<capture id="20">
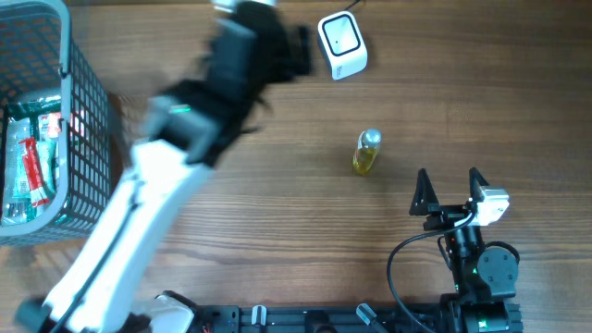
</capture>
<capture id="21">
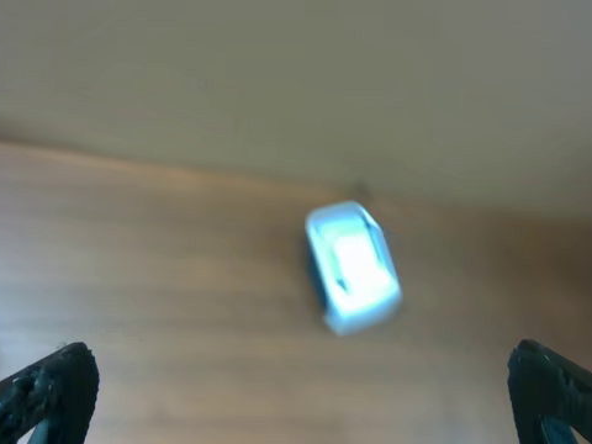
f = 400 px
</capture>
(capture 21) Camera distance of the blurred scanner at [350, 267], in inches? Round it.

19

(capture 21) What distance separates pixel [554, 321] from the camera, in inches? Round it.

23

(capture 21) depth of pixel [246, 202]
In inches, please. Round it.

23

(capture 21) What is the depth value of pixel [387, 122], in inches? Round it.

20

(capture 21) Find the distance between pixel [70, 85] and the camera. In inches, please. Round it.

18

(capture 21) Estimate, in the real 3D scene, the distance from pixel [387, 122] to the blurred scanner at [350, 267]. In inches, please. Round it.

8

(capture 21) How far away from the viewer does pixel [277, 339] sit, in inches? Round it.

19

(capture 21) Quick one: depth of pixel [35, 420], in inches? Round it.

3

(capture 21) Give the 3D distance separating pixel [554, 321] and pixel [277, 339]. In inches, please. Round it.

17

